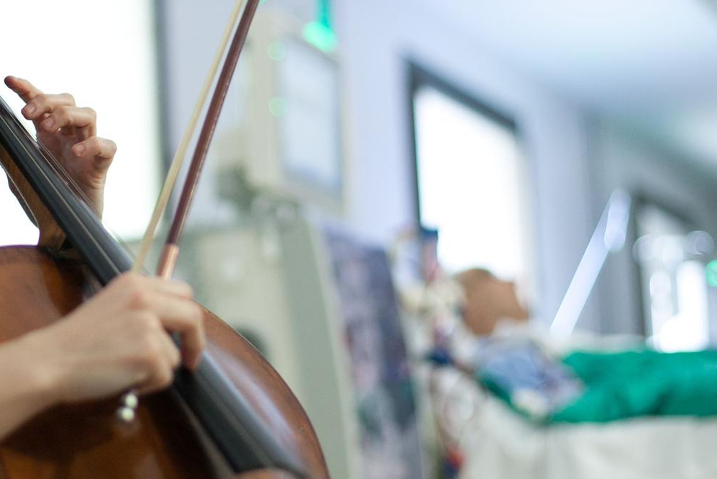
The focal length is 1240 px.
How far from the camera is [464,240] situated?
5382 millimetres

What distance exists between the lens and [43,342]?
740mm

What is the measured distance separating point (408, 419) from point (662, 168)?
18.2 ft

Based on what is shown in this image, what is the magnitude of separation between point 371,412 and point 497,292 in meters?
1.24

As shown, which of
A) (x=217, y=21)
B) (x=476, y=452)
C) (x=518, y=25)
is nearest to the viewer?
(x=476, y=452)

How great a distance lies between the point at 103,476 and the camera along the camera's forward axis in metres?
0.79

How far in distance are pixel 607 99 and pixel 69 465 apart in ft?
20.9

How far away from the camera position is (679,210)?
8544 millimetres

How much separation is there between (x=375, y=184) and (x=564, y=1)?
4.47 ft

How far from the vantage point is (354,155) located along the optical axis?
176 inches

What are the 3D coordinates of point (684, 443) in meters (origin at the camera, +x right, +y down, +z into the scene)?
(0.73, 0.46, 2.89)

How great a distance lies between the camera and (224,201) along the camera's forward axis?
319cm

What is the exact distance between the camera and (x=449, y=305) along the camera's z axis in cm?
358

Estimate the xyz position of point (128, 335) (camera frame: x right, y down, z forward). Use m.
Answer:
(-0.14, 0.06, 0.75)

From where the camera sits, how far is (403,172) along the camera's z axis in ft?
16.0

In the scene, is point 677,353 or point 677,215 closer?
point 677,353

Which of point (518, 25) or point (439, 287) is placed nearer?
point (439, 287)

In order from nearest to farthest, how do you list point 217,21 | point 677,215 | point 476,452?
point 476,452
point 217,21
point 677,215

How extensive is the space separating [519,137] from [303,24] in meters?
2.78

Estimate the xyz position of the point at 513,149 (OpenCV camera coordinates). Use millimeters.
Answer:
(740, -433, 6083)

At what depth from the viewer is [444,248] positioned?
203 inches

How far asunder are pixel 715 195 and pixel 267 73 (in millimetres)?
6947

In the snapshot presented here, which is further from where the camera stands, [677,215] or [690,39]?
[677,215]
